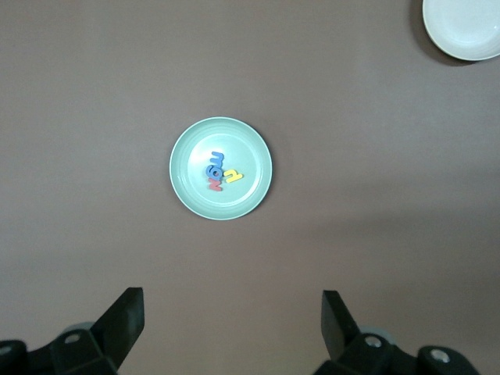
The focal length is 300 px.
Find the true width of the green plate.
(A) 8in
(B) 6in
(A)
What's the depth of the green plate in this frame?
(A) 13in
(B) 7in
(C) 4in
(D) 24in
(D)
